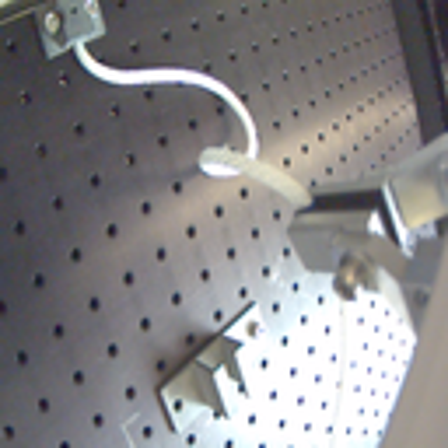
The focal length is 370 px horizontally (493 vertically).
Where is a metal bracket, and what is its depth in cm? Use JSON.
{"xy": [218, 379], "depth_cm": 22.7}
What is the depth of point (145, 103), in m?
0.226
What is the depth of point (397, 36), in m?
0.413
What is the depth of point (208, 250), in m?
0.255
